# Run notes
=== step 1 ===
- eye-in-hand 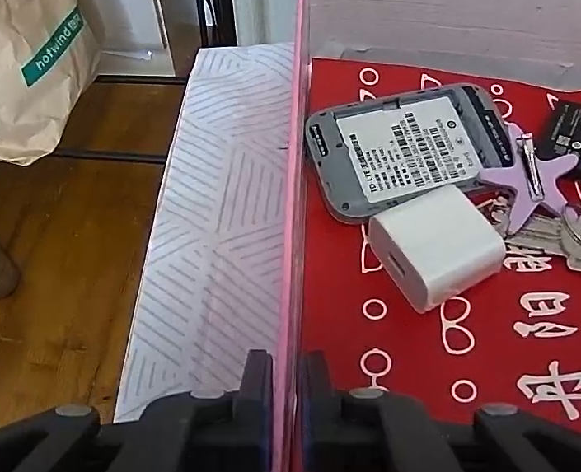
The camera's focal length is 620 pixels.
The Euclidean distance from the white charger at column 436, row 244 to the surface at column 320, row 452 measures 15.6cm.
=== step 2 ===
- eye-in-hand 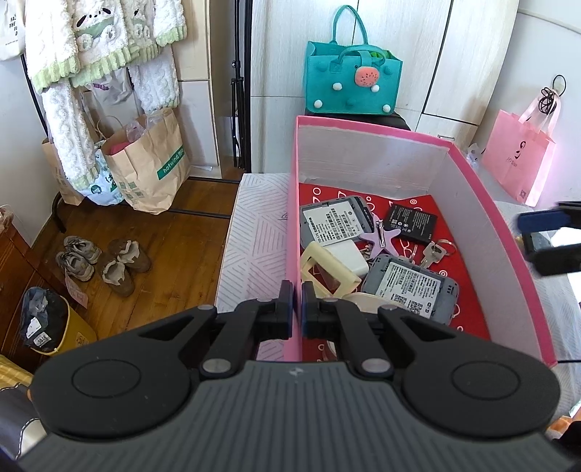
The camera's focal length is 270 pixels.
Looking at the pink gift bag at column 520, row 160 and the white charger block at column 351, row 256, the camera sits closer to the white charger block.
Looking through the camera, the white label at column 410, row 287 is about 23.8cm away.
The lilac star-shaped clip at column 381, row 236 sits 28.8cm from the camera.
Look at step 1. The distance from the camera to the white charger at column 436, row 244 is 23.9cm.
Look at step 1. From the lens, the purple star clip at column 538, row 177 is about 26.7cm away.
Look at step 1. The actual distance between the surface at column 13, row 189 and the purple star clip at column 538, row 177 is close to 112.5cm.
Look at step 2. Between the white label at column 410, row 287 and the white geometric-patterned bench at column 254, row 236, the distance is 17.2cm.
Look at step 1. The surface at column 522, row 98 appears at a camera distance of 30.9cm.
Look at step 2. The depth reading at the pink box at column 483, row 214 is 23.8cm.
